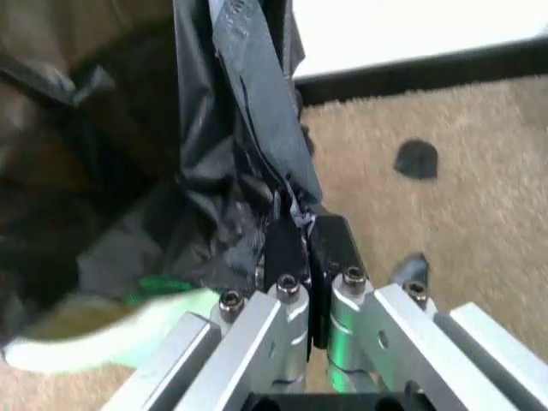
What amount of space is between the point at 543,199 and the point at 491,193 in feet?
0.19

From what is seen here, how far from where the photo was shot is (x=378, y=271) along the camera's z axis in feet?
1.27

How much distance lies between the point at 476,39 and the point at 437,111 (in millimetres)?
94

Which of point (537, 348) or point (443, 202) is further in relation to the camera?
point (443, 202)

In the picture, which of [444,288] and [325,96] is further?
[325,96]

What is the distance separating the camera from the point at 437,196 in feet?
1.35

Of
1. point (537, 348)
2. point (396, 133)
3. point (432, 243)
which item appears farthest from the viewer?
point (396, 133)

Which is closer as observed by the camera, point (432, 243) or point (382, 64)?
point (432, 243)

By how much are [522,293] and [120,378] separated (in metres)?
0.56

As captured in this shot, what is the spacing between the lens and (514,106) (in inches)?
17.33

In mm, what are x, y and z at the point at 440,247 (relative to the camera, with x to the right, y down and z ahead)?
(236, 41, 380)

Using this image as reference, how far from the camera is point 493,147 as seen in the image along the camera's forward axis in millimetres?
421

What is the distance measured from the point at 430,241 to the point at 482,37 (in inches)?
10.30

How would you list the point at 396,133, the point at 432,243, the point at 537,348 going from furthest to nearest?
the point at 396,133, the point at 432,243, the point at 537,348

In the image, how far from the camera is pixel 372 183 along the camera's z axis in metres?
0.45

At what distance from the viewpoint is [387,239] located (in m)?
0.40

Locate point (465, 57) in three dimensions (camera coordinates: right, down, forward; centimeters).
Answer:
(32.3, -18.6, 45.1)

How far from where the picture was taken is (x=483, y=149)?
0.42 metres

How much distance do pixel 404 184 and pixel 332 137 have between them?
0.14 meters

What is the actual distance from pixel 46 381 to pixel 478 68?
811mm

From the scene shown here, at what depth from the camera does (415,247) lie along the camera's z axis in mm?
389

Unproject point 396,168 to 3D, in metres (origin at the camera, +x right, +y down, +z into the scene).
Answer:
(0.205, -0.048, 0.448)

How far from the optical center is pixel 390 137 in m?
0.48
